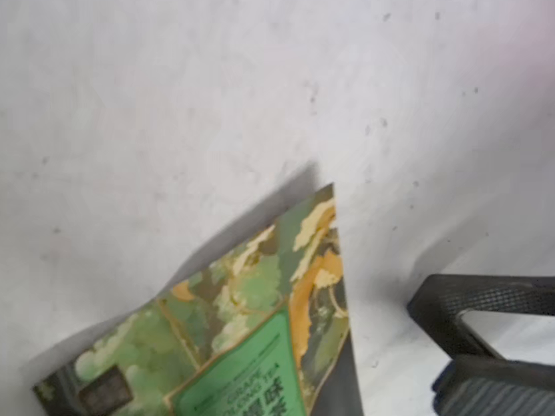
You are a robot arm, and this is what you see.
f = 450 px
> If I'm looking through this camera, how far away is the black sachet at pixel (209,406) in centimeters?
10.3 centimeters
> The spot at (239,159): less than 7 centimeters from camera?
no
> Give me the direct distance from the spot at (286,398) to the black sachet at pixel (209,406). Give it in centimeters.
2.8 centimeters
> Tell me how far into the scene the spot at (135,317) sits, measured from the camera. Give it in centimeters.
8.3 centimeters
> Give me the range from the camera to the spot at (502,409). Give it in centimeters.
13.3 centimeters
